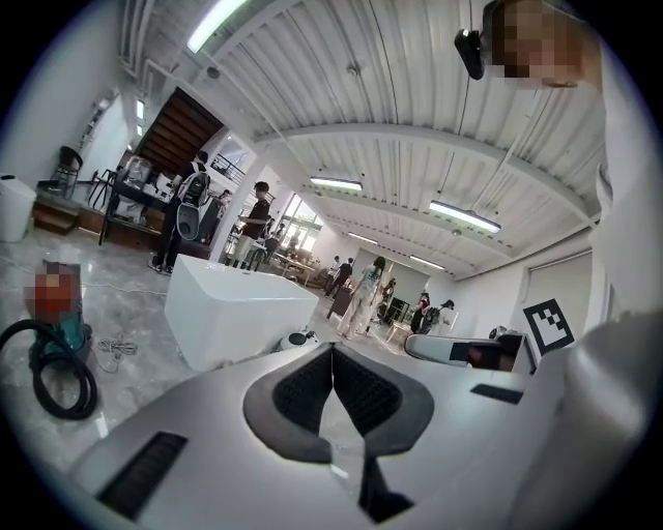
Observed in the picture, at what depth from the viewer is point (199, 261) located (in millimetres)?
1115

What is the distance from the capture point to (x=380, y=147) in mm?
1947

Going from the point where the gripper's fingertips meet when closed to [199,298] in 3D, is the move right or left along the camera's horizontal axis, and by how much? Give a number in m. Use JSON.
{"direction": "left", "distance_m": 0.758}

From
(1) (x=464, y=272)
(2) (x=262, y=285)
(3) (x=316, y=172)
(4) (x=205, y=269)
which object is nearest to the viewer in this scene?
(4) (x=205, y=269)

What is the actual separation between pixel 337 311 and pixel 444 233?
122.74 inches

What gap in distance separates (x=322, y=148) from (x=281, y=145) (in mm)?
1062

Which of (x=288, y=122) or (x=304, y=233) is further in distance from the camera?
(x=304, y=233)

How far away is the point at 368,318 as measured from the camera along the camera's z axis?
2.915 metres

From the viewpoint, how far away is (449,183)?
190.2cm

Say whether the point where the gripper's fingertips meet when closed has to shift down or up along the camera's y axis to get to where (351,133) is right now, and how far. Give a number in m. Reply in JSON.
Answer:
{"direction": "up", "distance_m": 1.792}

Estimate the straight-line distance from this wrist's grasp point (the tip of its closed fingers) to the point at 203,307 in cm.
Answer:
96.0

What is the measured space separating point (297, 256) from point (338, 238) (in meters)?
1.442

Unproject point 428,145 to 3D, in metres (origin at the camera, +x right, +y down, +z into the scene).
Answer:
(1.118, -1.367, 1.342)

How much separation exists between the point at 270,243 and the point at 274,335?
3.423 metres

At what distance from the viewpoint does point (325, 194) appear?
3.901 m

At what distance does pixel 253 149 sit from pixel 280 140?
0.894 m

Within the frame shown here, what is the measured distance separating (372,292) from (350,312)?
0.516 meters

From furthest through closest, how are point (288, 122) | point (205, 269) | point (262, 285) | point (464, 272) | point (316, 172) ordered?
point (464, 272)
point (316, 172)
point (288, 122)
point (262, 285)
point (205, 269)

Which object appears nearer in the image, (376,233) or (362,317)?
(362,317)

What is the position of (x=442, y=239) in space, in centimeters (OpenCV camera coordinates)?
(295.3, -67.8, 354.8)

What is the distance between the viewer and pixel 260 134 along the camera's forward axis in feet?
8.381

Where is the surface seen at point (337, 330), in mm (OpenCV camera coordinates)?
(135, 1186, 2714)

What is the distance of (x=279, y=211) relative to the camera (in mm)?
5099

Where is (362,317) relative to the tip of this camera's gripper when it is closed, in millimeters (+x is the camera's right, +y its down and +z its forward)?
(560, 860, 2539)

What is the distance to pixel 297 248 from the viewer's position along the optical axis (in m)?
4.882

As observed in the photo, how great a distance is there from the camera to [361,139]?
194.8 cm
